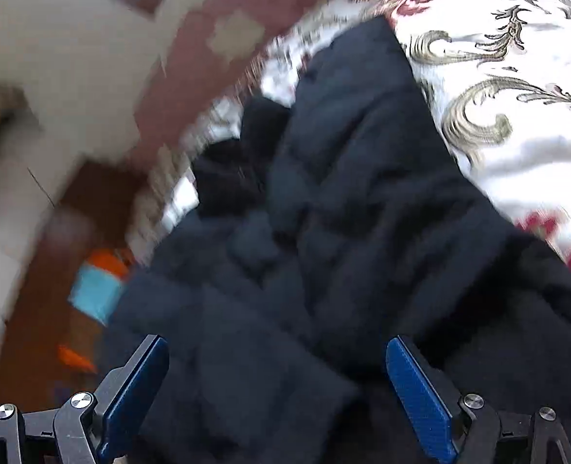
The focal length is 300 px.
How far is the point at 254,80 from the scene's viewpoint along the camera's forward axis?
0.776 meters

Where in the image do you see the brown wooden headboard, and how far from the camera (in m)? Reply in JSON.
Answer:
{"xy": [44, 299], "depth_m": 0.937}

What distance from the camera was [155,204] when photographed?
129.8 cm

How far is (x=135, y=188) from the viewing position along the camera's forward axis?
1459 millimetres

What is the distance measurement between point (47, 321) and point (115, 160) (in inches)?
37.37

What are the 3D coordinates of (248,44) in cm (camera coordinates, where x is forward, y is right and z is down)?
(96.4, -13.0, -71.3)

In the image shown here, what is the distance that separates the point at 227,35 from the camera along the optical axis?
3.079 ft

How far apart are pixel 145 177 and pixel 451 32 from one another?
1.636 m

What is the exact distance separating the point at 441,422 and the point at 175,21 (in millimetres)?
1276

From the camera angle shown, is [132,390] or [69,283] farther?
[69,283]

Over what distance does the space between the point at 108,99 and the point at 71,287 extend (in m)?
0.889

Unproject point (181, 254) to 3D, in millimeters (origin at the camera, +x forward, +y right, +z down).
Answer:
(388, -140, 29)

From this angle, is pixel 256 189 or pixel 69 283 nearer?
pixel 256 189

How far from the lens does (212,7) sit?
0.840m

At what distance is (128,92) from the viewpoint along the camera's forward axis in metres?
1.138

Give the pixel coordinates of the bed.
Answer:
(530,90)

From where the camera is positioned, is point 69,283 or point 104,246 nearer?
point 69,283

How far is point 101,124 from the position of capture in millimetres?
1270

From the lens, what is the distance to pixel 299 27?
0.657 m
